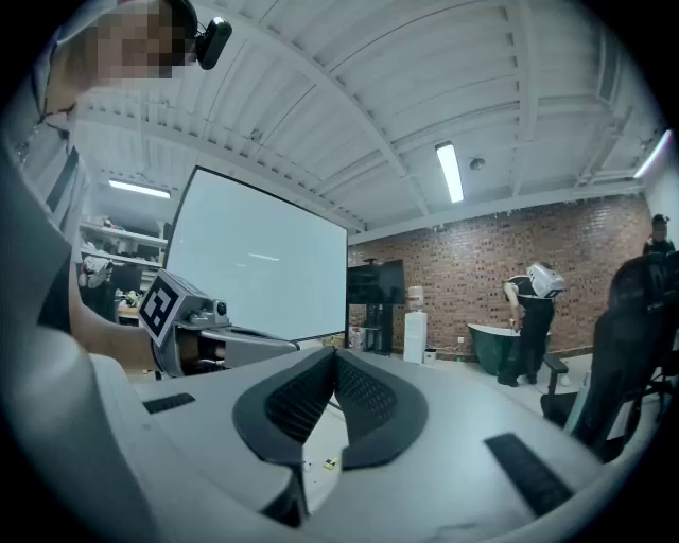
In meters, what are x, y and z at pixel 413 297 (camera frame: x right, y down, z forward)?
(1.313, 0.454, 2.462)

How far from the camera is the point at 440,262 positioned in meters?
2.500

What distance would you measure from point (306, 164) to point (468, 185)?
2.585 meters

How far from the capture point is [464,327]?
2.086 metres

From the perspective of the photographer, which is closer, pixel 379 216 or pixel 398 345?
pixel 398 345

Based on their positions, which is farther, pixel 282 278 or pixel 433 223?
pixel 433 223

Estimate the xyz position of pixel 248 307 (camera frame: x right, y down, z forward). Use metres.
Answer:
(-0.426, 0.187, 0.742)

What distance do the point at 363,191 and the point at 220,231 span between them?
2339mm

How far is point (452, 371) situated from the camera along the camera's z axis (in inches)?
67.87

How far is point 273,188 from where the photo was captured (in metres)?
2.400

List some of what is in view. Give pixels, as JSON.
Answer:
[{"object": "tiny yellow scrap", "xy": [331, 463]}]

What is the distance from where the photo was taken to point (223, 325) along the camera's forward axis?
18.8 centimetres

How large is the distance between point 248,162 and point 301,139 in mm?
831

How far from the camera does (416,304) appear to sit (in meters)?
2.427

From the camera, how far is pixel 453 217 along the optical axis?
239.4 centimetres

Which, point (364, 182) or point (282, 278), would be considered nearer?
point (282, 278)

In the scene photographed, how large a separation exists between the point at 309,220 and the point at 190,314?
1029 millimetres

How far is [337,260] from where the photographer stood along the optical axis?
1263mm
